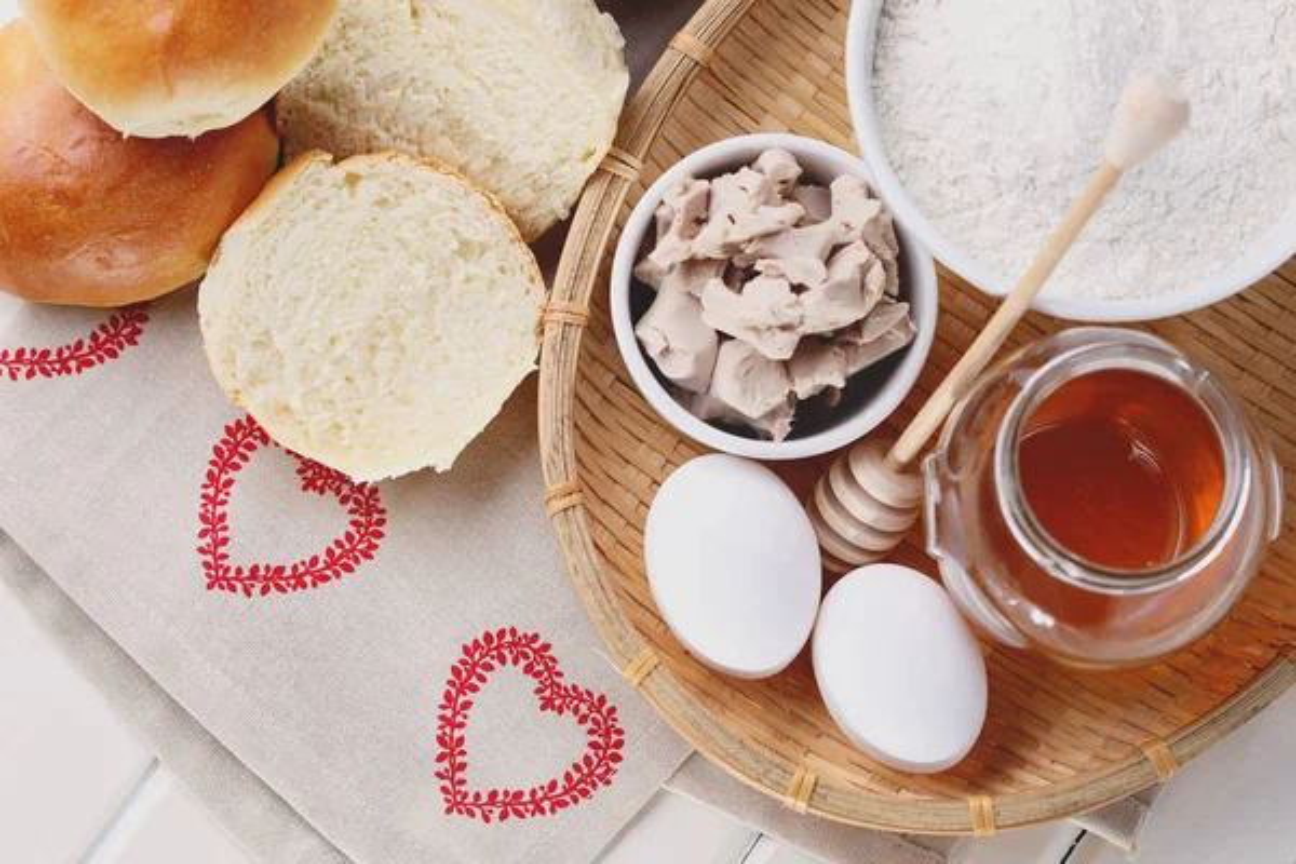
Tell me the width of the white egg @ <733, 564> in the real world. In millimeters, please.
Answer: Probably around 42 mm.
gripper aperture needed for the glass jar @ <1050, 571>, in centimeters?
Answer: About 7.7 cm, judging by the image.
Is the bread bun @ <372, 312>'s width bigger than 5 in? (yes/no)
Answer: No.
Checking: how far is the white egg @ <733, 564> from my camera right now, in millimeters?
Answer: 450 mm, roughly.
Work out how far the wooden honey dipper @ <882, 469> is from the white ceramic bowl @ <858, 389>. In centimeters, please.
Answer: The distance is about 2.3 cm.
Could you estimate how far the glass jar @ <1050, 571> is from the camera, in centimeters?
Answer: 40.2 cm.
